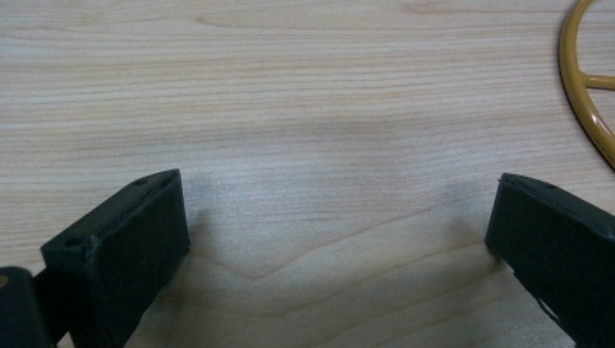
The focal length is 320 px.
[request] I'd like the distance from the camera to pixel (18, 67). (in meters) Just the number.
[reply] 0.151
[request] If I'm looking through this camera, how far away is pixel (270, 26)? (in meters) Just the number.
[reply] 0.167
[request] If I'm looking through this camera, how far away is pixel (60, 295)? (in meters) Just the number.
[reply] 0.063
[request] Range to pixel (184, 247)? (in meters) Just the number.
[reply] 0.104
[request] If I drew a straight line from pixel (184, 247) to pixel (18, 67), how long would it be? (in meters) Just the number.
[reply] 0.133
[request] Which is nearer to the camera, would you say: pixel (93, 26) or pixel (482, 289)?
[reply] pixel (482, 289)
